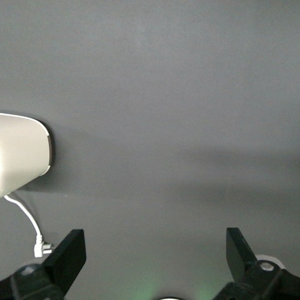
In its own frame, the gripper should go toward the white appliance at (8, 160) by 275 mm left and 27 mm up.
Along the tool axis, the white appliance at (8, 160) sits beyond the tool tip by 257 mm.
